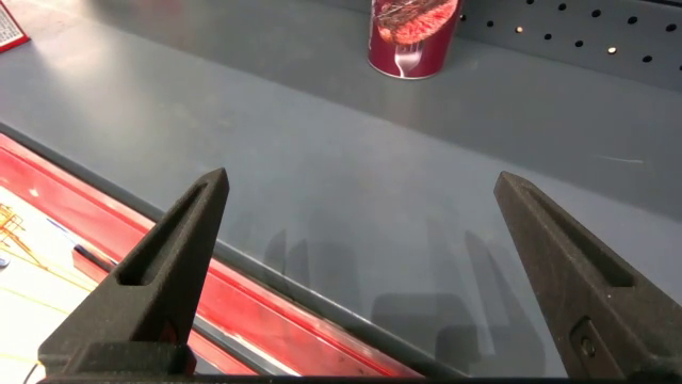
Q: Locate any grey shelf board and estimate the distance from the camera (centimeters).
A: (320, 159), 26cm
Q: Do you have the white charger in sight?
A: no
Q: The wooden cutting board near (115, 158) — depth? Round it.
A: wooden cutting board not found
Q: Find the distance between pixel (223, 141) and the camera. Round it.
A: 27cm
